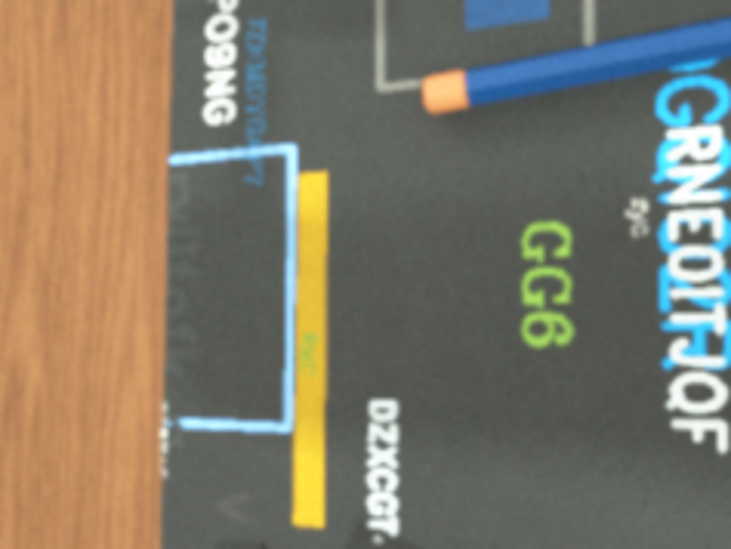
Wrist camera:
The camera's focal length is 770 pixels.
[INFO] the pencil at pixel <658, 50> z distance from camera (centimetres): 20.9
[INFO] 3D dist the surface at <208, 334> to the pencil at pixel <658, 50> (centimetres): 15.5
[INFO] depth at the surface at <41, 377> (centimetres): 108.9
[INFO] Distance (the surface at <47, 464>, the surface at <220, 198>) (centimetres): 95.7
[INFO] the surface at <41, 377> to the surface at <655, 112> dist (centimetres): 104.9
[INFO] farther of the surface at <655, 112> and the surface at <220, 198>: surface at <220, 198>
